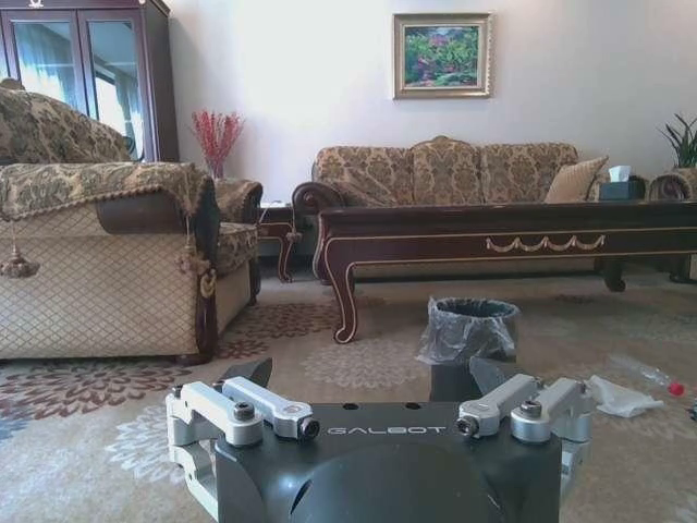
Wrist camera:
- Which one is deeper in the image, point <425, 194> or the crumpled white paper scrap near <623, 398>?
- point <425, 194>
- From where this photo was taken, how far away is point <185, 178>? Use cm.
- 127.3 centimeters
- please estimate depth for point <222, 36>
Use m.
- 3.421 meters
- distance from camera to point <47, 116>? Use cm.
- 159.5 centimeters
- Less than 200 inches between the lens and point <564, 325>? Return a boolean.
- true
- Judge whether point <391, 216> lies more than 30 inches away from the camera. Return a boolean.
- true
